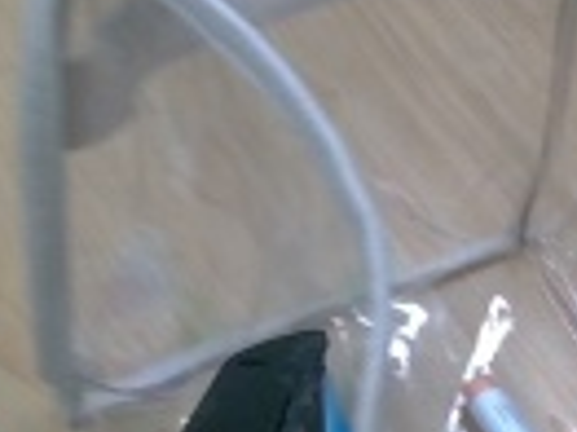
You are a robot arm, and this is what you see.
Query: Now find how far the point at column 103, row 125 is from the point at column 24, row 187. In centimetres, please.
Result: 2.4
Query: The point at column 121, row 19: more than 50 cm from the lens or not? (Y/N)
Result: N
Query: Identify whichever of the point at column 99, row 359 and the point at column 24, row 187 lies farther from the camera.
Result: point at column 99, row 359
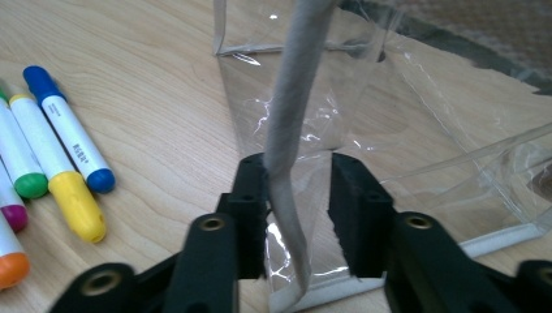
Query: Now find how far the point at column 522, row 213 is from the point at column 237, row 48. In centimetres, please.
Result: 28.3
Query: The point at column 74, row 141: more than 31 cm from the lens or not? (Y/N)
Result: N
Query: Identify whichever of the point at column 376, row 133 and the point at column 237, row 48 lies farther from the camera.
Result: point at column 237, row 48
